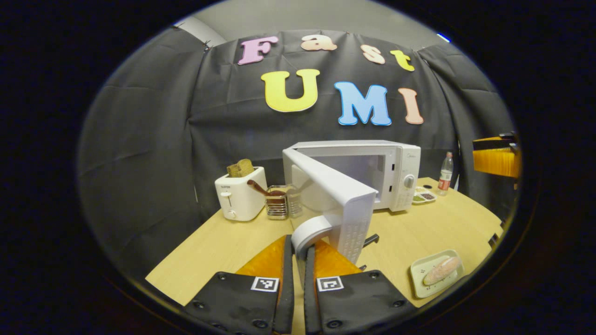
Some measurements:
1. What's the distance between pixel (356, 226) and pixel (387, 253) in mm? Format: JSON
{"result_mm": 303}
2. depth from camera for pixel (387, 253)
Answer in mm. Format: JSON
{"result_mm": 276}
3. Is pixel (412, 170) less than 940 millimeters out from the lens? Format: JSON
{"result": true}
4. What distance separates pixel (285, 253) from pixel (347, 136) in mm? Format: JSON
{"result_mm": 870}
